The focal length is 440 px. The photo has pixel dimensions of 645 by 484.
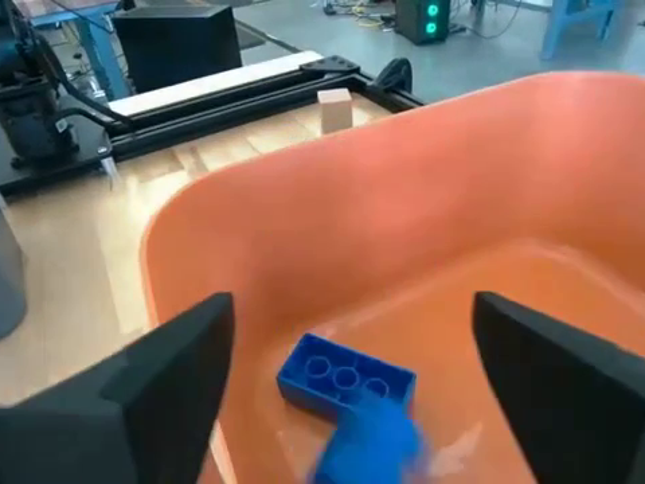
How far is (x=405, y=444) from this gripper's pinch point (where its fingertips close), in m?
0.107

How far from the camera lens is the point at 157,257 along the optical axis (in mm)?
165

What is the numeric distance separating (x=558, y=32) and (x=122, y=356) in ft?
11.659

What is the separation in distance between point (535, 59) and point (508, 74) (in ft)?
1.106

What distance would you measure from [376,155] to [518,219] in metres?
0.128

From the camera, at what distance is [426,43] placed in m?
3.313

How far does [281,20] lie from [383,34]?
1.117 m

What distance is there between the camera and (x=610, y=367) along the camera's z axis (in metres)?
0.069

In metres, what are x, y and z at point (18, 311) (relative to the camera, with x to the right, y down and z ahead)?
(-0.208, 0.047, 0.290)

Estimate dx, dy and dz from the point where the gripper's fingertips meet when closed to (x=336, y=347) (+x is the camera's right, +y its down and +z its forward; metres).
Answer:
(-0.001, 0.035, 0.111)

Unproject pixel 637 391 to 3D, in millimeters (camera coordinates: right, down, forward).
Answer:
(45, 21, 62)

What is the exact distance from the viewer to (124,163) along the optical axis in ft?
1.496

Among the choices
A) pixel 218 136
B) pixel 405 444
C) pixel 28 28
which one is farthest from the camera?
pixel 218 136

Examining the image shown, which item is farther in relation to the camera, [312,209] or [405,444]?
[312,209]

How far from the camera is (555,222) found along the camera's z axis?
29.1 centimetres

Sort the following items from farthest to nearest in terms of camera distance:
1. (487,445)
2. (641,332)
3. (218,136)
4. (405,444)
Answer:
(218,136) → (641,332) → (487,445) → (405,444)

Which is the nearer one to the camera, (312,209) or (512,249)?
(312,209)

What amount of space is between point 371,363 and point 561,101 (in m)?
0.186

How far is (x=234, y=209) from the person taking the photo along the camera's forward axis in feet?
0.668

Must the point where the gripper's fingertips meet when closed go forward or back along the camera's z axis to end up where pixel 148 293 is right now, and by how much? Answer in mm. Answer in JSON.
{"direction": "forward", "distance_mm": 32}

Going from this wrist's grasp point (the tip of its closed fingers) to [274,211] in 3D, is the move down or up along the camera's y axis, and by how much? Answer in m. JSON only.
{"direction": "up", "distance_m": 0.033}

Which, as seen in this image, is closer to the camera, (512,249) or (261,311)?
(261,311)

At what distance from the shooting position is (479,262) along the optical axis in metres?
0.298

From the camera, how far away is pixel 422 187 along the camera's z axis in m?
0.254

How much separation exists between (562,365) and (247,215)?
0.160m

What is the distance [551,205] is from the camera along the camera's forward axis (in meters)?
0.286

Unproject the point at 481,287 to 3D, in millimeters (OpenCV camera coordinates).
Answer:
(104, 29, 285)
